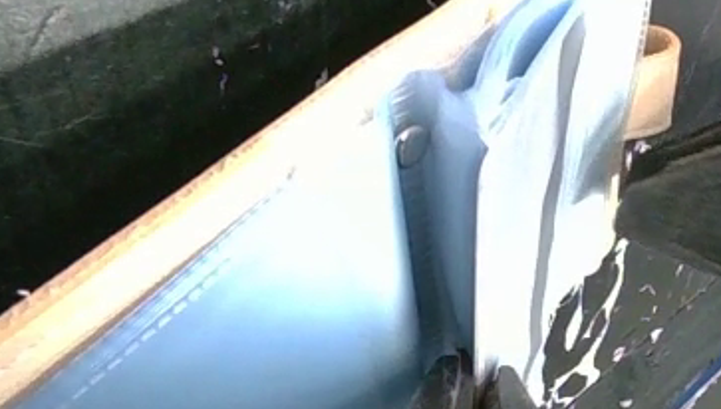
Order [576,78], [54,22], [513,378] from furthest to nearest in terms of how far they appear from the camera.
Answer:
[576,78] > [513,378] > [54,22]

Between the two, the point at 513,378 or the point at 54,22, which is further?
the point at 513,378

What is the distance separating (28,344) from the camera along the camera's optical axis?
0.348ft

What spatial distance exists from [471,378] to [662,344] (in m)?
0.192

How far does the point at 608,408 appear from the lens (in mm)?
286

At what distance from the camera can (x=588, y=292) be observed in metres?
0.231

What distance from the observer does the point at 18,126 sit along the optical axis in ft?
0.342

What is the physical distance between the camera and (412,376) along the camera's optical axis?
149 millimetres

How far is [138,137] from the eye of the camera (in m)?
0.115

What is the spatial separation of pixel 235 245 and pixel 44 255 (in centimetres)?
2.3

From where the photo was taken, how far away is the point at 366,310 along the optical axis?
13.9cm

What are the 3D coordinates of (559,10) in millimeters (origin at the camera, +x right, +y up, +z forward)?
(34, 33, 145)

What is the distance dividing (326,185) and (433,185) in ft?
0.067

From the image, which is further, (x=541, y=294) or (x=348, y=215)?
(x=541, y=294)

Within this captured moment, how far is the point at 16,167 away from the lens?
0.347ft

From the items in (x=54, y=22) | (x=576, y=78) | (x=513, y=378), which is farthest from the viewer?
(x=576, y=78)

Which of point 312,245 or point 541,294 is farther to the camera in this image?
point 541,294

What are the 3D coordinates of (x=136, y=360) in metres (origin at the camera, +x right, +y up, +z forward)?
(-0.028, -0.020, 0.115)

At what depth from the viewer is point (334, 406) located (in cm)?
14.1

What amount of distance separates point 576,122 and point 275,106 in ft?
0.207

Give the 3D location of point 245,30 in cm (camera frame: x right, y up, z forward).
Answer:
(-1.5, 2.3, 11.9)

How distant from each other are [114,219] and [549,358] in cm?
14.7
